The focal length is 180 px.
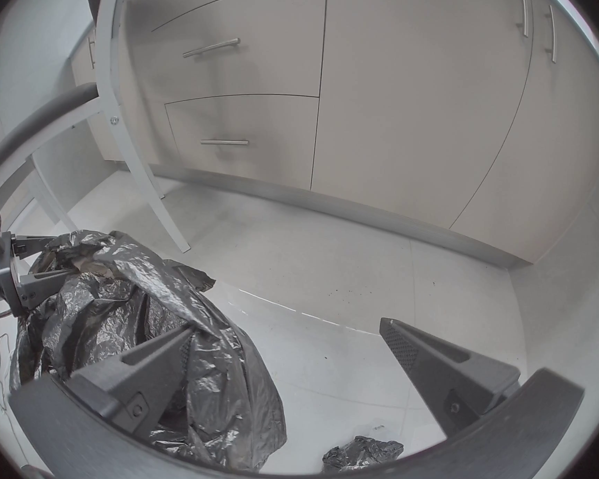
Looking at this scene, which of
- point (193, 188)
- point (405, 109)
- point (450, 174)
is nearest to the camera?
point (405, 109)

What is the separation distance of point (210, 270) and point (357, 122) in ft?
1.521

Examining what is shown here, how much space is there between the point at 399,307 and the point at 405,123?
1.273ft

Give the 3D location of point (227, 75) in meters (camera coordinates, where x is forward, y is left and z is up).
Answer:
(0.280, 0.153, 0.350)

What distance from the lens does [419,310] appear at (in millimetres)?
371

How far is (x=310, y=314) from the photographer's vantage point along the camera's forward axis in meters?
0.364

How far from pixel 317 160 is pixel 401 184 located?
0.196 metres

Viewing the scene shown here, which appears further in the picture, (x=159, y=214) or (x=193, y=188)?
(x=193, y=188)

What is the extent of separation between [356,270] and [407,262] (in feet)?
0.528

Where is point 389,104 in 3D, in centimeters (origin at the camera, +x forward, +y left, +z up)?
(25.1, -16.3, 23.7)

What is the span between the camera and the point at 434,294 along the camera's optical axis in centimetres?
39.7

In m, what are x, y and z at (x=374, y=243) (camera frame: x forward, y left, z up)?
(0.498, -0.217, -0.013)

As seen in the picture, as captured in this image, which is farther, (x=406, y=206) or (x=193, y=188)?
(x=193, y=188)

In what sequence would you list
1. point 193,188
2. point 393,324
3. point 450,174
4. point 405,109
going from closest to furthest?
point 393,324
point 405,109
point 450,174
point 193,188

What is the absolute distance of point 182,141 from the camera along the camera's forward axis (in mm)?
442

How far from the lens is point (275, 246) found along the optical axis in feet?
1.553

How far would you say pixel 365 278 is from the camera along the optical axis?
16.72 inches

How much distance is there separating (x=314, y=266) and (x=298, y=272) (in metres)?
0.044

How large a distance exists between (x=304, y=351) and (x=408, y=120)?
47.2cm

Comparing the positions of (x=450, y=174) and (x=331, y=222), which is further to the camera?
(x=331, y=222)

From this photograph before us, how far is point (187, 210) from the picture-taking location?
1.798 feet

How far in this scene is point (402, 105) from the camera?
244 millimetres

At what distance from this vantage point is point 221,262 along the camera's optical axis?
429 millimetres
